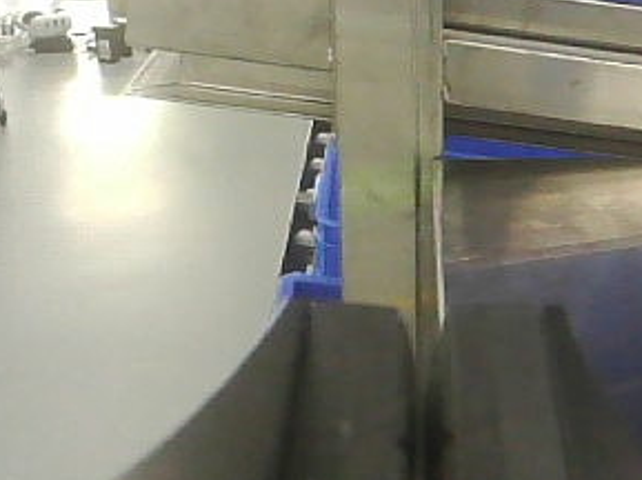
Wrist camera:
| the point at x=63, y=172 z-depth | 243.0 cm. |
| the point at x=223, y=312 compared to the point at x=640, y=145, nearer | The point at x=640, y=145. |
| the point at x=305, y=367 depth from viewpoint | 10.3 cm. |
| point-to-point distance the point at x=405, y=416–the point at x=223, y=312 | 173.6 cm. |
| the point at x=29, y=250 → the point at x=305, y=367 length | 204.1 cm. |
